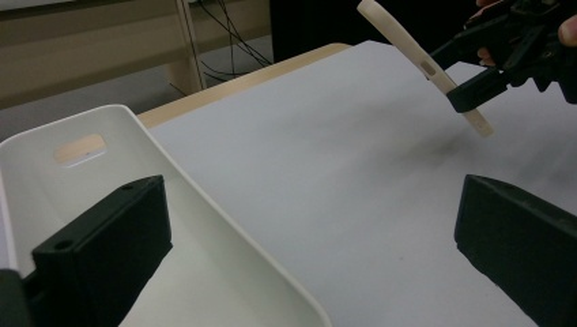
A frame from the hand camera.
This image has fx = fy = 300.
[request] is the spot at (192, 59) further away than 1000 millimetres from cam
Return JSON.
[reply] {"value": true}
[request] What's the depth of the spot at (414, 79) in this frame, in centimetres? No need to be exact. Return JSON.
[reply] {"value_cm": 51}
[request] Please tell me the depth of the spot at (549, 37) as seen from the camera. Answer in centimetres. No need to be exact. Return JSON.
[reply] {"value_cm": 22}
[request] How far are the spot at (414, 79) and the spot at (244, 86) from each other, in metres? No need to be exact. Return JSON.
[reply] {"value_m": 0.31}
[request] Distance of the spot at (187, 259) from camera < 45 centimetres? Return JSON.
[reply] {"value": true}
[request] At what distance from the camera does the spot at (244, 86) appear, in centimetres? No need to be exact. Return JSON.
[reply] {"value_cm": 56}
